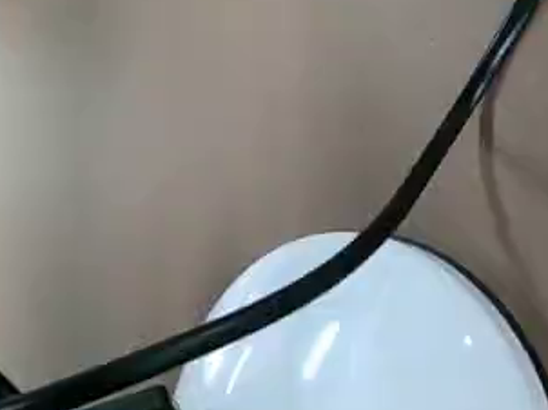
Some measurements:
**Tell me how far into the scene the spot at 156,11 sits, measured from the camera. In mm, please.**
310

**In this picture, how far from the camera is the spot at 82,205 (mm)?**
328

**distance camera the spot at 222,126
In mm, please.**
261

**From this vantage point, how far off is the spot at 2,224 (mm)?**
391

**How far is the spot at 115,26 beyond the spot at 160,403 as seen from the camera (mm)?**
154

